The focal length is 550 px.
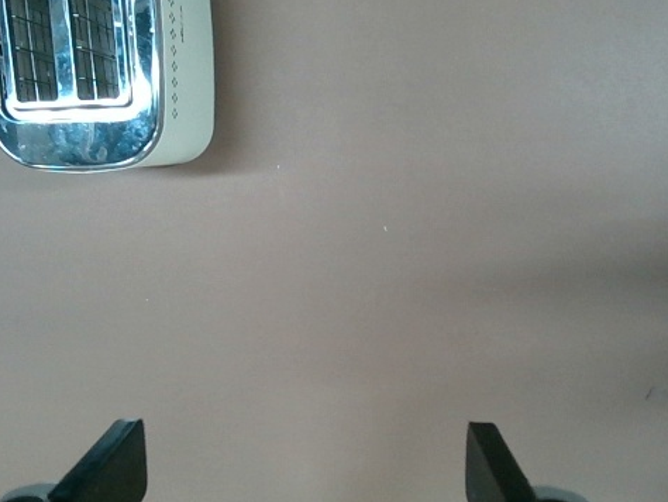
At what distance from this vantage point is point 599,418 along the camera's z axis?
0.646 metres

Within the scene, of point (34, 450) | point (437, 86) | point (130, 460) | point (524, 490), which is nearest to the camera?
point (524, 490)

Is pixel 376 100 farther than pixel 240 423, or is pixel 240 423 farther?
pixel 240 423

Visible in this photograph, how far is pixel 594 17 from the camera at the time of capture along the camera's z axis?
1.861 ft

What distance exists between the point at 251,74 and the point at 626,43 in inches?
15.85

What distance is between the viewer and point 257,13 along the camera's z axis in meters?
0.590

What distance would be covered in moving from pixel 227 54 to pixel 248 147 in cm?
10.3

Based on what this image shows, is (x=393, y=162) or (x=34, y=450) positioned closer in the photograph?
(x=393, y=162)

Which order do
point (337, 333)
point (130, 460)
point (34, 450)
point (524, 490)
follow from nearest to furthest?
point (524, 490), point (130, 460), point (337, 333), point (34, 450)

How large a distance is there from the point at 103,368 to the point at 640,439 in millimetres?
658

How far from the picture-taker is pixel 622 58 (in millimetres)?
573

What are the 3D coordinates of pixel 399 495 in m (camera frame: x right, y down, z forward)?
(0.082, 0.306, 0.681)

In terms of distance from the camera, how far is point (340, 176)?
615mm

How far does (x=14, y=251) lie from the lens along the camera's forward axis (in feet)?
2.154

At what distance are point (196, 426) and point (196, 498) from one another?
10.0 cm

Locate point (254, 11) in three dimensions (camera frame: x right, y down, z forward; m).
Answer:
(-0.086, -0.259, 0.590)

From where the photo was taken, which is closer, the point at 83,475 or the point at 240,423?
the point at 83,475

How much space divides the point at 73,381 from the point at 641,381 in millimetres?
688

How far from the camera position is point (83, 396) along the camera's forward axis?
0.685 metres

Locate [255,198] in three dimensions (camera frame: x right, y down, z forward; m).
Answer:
(-0.089, -0.061, 0.626)

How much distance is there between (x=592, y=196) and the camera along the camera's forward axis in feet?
1.969

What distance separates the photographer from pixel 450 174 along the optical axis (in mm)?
606

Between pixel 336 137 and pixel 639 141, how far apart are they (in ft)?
1.084
